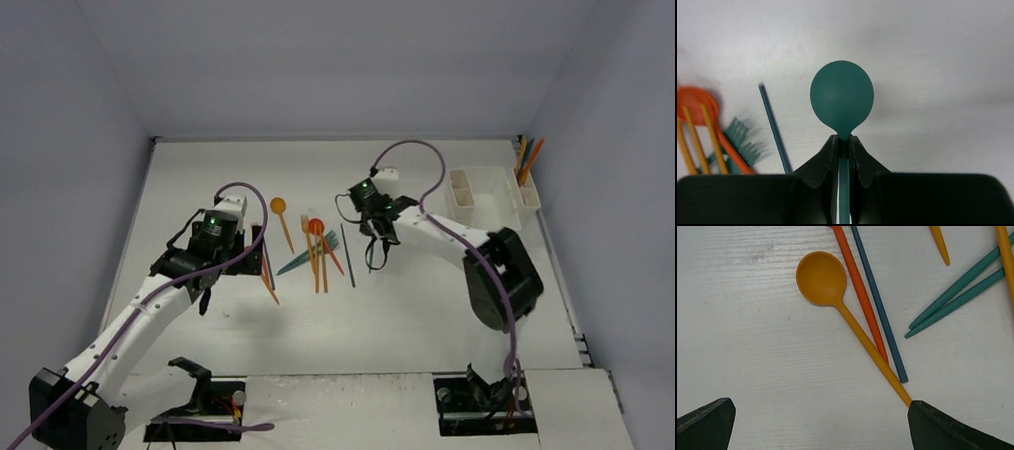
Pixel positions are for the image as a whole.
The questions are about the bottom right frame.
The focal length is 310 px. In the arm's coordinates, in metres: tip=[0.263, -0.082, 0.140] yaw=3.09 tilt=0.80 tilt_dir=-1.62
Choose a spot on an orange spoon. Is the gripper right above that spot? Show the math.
Orange spoon: at (855, 327)
Spot straight below the gripper: (826, 378)
Error right in the image ≈ 0.025 m
Error up in the image ≈ 0.044 m
Image right, in the arm's axes = (cos(yaw), sin(yaw)) = (cos(3.09), sin(3.09)) = (-0.999, 0.052)
Image up, in the arm's axes = (-sin(yaw), cos(yaw)) = (-0.052, -0.999)
Move = error right × image right + error up × image up = 0.025 × (-0.999, 0.052) + 0.044 × (-0.052, -0.999) = (-0.027, -0.043) m
New position = tip + move = (0.263, -0.082) + (-0.027, -0.043) = (0.236, -0.125) m
Distance to move = √((-0.027)² + (-0.043)²) = 0.051 m
Lined up (within 0.02 m)? 0.051 ≥ 0.02, so no
